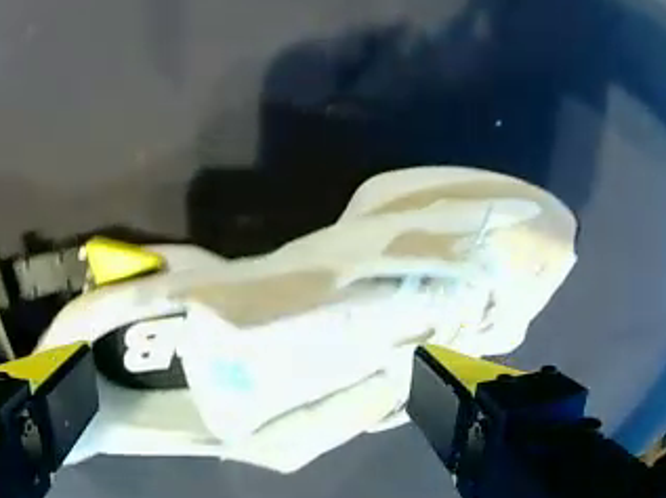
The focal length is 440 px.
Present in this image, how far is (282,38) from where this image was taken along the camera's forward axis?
0.709 feet

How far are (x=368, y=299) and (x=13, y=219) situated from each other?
22.1cm

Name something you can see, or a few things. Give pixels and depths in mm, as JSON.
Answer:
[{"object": "shoe", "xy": [372, 282], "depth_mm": 162}]

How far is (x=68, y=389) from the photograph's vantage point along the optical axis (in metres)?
0.09

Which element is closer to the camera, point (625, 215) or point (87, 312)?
point (87, 312)

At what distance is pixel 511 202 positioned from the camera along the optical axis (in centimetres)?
19.7

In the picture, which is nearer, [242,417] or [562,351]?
[242,417]

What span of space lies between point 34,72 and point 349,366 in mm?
233

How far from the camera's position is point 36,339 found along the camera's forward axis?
0.19 m

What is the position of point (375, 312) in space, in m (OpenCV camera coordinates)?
(0.016, 0.023, 0.160)

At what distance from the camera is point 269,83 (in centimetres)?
22.2

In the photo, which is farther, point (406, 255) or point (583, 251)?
point (583, 251)

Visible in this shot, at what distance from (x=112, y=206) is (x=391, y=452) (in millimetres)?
258

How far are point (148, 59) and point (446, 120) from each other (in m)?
0.17

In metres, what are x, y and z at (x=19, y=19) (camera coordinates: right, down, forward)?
(-0.183, -0.134, 0.187)

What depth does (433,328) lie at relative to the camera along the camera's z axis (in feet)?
0.57

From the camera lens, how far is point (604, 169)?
0.872 ft

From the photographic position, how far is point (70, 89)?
0.21 m
